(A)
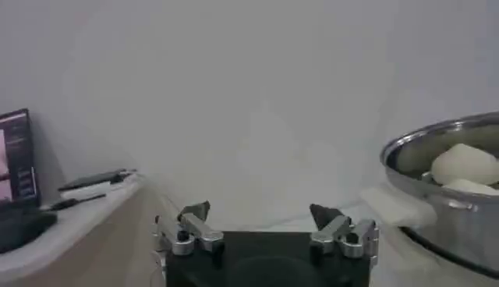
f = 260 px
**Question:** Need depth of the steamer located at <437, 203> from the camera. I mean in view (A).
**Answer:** About 23.6 centimeters from the camera.

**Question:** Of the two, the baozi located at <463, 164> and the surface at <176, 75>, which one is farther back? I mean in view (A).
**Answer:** The surface at <176, 75> is deeper.

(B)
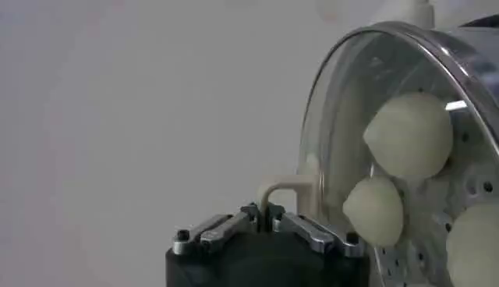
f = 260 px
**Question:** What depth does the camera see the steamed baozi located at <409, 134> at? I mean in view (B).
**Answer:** It's 19.5 centimeters away.

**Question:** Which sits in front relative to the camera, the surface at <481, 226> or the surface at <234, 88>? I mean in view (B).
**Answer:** The surface at <481, 226> is the nearer one.

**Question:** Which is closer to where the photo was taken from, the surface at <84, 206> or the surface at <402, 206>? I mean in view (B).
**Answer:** The closer one is the surface at <402, 206>.

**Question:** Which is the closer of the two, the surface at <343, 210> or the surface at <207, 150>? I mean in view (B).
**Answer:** The surface at <343, 210> is in front.

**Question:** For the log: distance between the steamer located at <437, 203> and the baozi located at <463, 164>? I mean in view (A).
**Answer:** My estimate is 15.7 centimeters.

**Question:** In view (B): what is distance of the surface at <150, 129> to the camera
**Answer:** Somewhere near 53.9 centimeters.

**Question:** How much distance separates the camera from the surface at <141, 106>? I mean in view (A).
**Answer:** The camera is 64.5 centimeters from the surface at <141, 106>.

